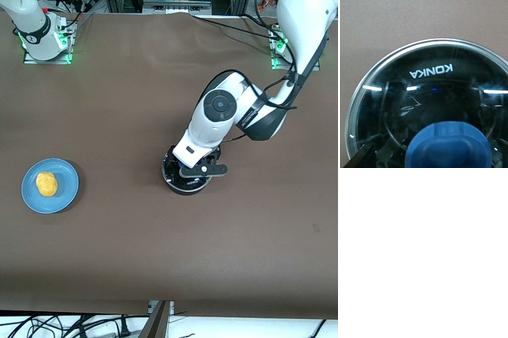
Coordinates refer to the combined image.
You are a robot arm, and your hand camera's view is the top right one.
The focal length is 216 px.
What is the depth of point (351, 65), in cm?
26.6
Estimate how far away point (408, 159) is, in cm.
15.1
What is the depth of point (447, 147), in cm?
15.5
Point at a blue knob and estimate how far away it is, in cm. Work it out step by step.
Pixel: (447, 160)
Endpoints: (404, 162), (492, 156)
Size in pixels = √((492 - 404)² + (162 - 156)²) = 88 px
Real size ≈ 6.4 cm
Distance = focal length · real size / size in pixels = 216 · 6.4 / 88 = 15.7 cm
